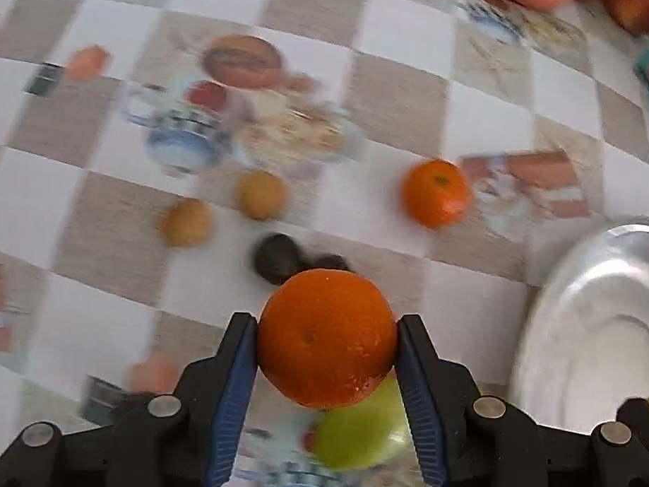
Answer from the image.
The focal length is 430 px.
### Would you be wrong to say the steel bowl @ (629, 317) is in neither the centre nor the right of the picture?
yes

### Which way should a wrist camera swing, right or left, to re-center its view from the small brown fruit @ (264, 195) to the green fruit @ (362, 435)?
right

### Compared with the green fruit @ (362, 435), does the small brown fruit @ (264, 195) have more room between it and the photo's bottom edge?
yes

### If the picture were rotated 90 degrees to the right, would the small brown fruit @ (264, 195) sit above or below the green fruit @ (362, 435)?
above

### If the photo were a map with north at the top, would the small brown fruit @ (264, 195) be north of the green fruit @ (362, 435)?
yes

